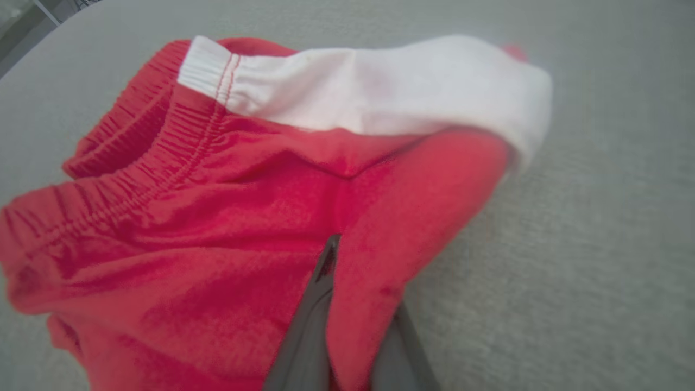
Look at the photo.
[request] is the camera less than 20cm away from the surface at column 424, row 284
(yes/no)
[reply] Yes.
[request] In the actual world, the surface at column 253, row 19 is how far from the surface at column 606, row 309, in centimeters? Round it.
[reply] About 28cm.
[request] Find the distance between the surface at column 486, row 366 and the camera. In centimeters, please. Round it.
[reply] About 8cm.
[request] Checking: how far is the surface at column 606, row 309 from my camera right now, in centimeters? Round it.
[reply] About 8cm.
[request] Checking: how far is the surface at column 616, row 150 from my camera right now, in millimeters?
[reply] About 99mm.
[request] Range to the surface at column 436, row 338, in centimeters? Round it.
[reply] About 9cm.
